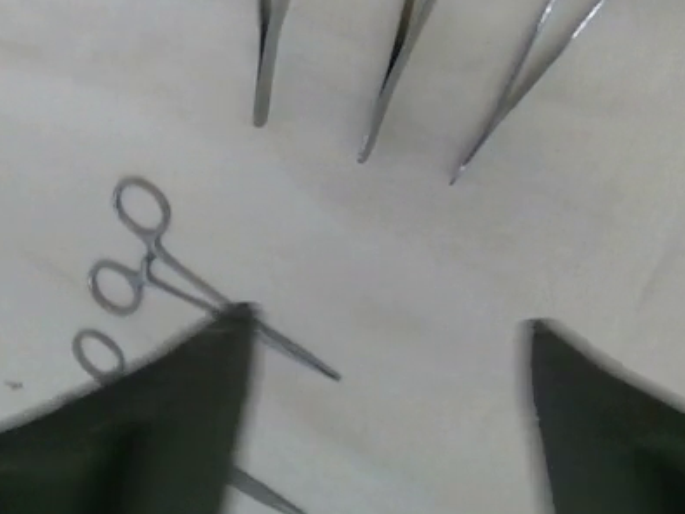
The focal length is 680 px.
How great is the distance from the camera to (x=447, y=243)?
25.1 centimetres

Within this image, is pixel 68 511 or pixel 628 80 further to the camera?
pixel 628 80

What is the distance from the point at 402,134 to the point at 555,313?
86 mm

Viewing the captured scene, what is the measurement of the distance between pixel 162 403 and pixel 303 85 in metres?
0.163

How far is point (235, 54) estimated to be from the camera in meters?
0.259

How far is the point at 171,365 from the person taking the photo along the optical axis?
0.422 ft

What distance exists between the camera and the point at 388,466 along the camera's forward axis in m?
0.297

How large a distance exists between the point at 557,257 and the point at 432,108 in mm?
69

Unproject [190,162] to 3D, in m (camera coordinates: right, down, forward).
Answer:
(-0.062, -0.039, 0.283)

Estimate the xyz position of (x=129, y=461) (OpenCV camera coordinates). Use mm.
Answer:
(-33, 32, 110)

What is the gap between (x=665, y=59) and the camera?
20.2 cm

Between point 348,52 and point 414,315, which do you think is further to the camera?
point 414,315

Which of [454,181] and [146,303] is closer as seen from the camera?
[454,181]

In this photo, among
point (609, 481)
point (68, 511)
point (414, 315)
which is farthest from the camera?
point (414, 315)

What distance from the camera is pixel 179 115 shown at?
0.910 feet

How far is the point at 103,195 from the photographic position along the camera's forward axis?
0.307 metres

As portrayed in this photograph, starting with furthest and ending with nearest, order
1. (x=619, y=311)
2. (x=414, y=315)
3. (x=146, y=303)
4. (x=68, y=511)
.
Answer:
(x=146, y=303) → (x=414, y=315) → (x=619, y=311) → (x=68, y=511)

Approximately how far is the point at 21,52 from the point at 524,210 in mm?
223

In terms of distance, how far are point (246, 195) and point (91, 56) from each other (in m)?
0.087

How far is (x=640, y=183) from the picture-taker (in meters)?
0.217

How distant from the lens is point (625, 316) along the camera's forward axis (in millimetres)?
234

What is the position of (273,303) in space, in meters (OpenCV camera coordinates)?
(-0.029, 0.019, 0.291)
